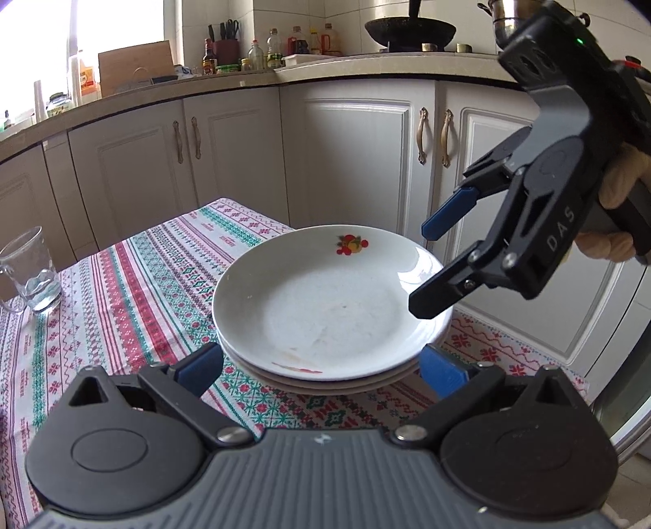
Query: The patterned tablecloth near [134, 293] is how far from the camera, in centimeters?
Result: 30.7 centimeters
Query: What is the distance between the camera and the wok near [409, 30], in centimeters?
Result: 66.4 centimeters
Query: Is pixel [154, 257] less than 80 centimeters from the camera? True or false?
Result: True
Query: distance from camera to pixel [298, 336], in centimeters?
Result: 22.7 centimeters
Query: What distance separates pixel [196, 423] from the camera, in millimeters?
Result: 64 millimeters
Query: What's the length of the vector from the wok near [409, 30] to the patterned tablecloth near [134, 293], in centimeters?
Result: 96.4 centimeters
